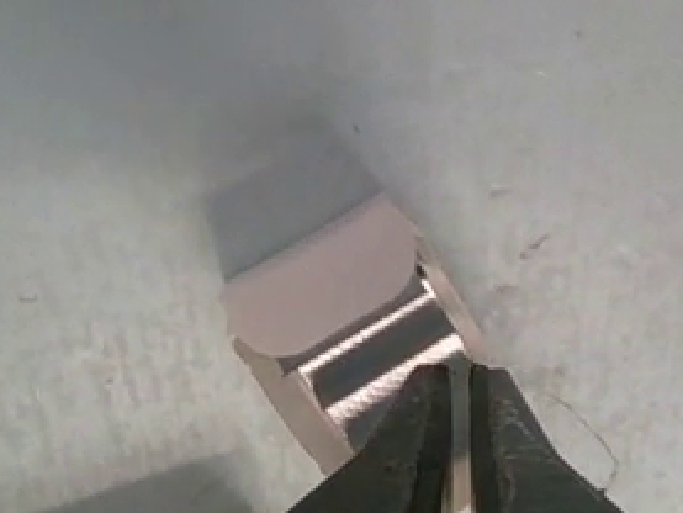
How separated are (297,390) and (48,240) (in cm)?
4.5

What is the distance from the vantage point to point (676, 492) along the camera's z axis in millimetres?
220

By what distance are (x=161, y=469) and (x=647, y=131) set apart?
100mm

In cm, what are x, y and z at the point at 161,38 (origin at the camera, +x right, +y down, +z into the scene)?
(-2.4, -3.0, 14.8)

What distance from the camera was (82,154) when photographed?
15.3cm

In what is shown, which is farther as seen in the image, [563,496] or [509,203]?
[509,203]

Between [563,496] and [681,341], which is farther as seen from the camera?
[681,341]

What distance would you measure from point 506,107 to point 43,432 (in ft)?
0.294

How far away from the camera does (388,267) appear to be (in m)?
0.166

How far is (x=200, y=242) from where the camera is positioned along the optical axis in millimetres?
165

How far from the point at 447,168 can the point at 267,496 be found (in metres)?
0.068

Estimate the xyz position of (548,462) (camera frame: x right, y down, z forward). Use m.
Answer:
(0.021, 0.020, 0.103)

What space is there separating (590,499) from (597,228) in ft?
0.311

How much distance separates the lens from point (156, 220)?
0.161 m

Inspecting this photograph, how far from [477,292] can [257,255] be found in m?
0.039

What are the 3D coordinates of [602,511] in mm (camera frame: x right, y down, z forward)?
(23, 22, 90)

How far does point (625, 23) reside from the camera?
0.163m

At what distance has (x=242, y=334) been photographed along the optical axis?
16.8cm

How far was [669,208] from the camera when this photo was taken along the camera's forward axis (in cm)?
18.3

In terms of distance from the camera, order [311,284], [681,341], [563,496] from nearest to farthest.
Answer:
[563,496] → [311,284] → [681,341]

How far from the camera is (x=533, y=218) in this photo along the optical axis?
17.7 centimetres

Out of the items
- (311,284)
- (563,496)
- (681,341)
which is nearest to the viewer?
(563,496)
